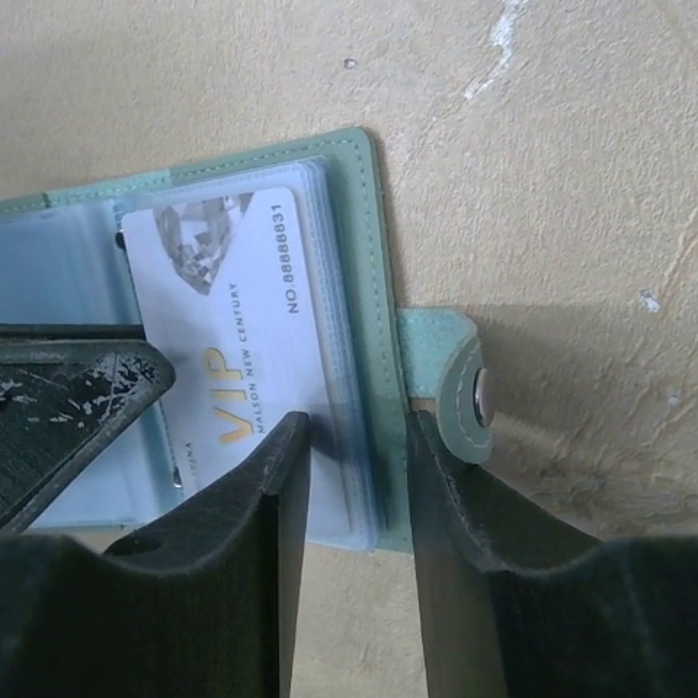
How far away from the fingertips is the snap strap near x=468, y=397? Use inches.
1.1 in

